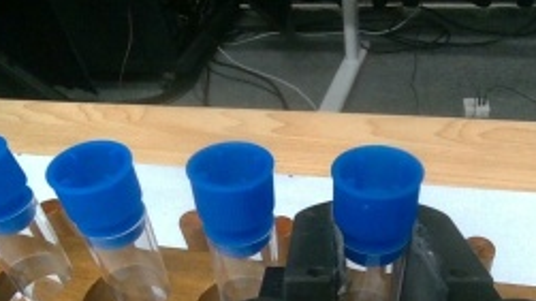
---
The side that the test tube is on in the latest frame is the left.
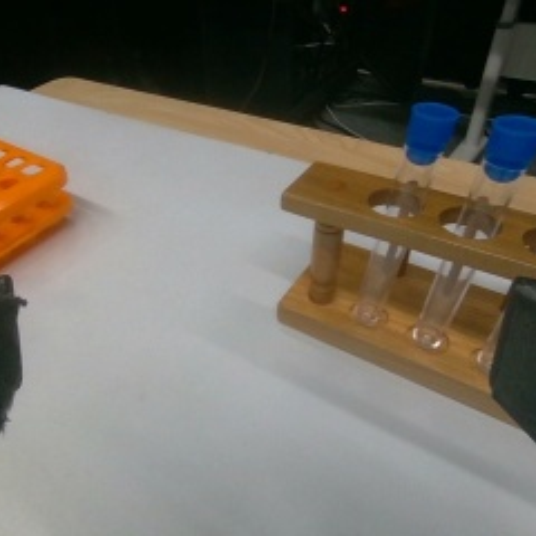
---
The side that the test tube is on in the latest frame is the right.
